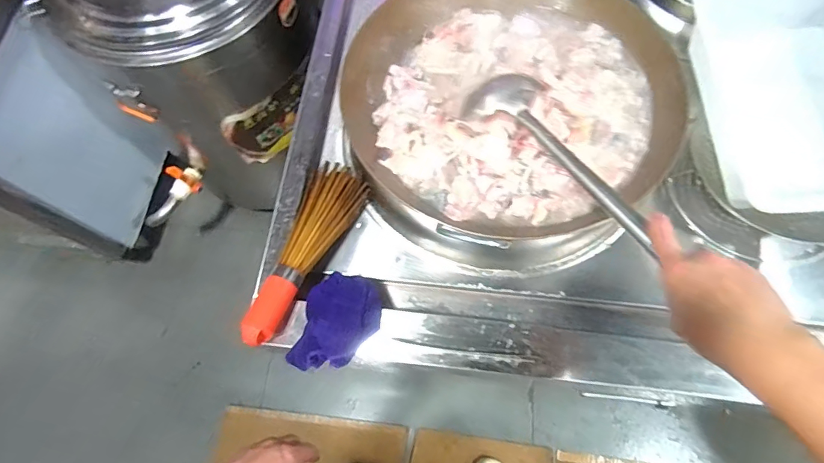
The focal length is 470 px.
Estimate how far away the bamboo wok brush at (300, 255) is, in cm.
71.5
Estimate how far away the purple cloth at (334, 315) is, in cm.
65.8
